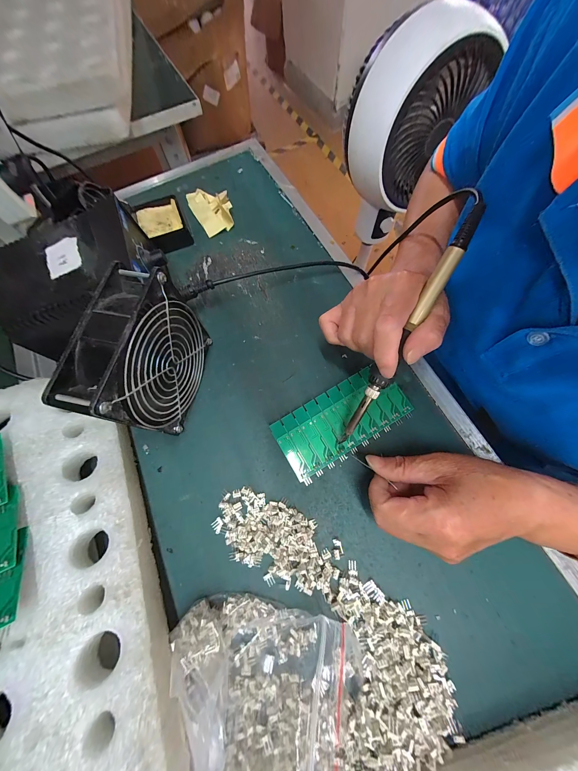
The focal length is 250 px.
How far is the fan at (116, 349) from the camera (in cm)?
22.9
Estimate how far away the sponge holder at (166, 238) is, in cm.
34.8
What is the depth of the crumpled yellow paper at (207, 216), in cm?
35.6
